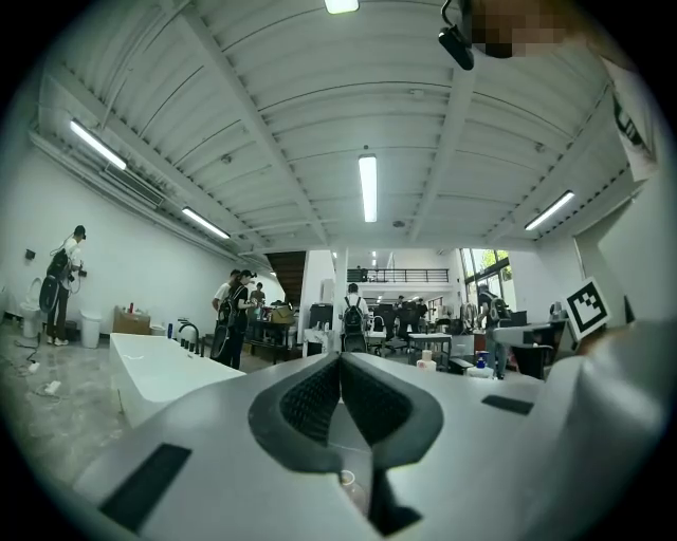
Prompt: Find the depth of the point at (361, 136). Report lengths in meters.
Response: approx. 1.48 m

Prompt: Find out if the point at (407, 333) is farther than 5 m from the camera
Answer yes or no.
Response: no

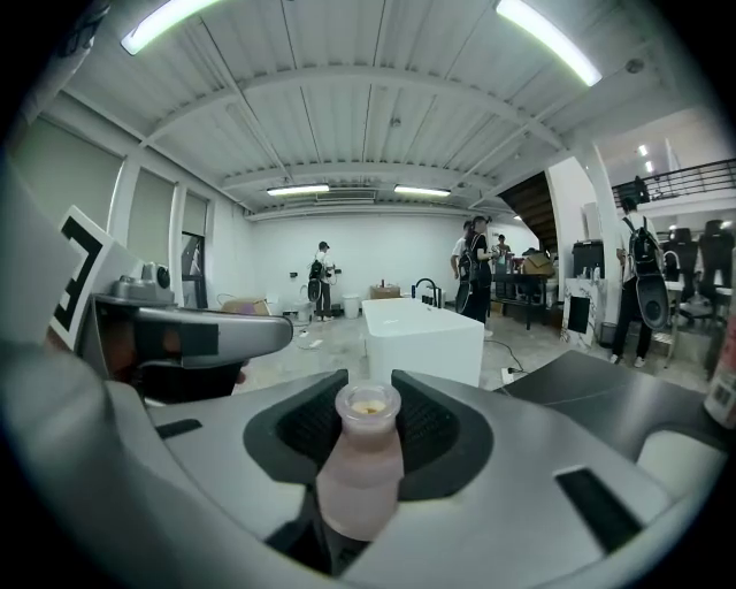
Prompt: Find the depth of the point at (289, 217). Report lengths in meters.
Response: approx. 4.45 m

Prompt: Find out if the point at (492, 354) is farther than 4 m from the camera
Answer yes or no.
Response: no

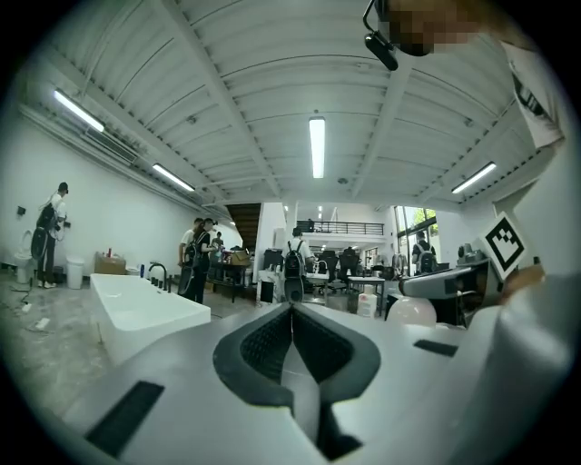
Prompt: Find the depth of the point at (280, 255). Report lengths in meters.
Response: approx. 3.53 m

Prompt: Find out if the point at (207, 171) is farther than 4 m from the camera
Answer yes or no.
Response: no

